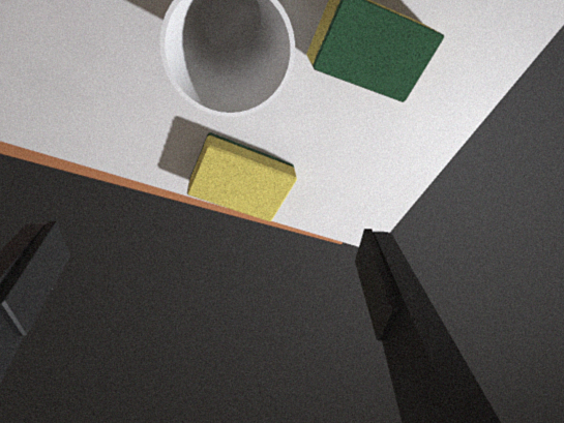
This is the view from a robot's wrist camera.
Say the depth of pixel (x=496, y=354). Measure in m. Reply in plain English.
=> Estimated at 2.41m.
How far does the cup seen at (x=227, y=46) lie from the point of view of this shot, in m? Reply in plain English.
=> 0.32m from the camera.
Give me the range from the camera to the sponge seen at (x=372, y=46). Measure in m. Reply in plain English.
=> That's 0.30m.
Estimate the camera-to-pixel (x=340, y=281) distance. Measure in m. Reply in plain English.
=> Depth: 1.82m.
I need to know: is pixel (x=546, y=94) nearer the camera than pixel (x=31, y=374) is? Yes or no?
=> Yes.
